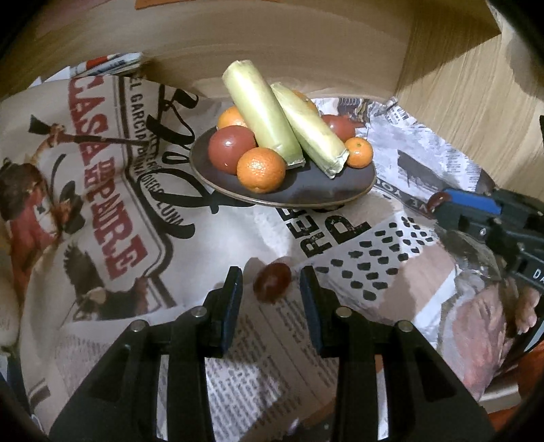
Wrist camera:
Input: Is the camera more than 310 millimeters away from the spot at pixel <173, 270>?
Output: nope
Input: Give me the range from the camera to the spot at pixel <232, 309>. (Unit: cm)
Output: 9 centimeters
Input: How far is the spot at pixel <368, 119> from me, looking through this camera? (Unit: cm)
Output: 38 centimeters
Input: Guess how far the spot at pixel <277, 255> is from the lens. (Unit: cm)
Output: 15 centimeters
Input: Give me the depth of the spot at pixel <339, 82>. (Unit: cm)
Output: 32 centimeters
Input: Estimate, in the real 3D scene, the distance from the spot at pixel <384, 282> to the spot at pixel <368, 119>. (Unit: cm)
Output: 38 centimeters
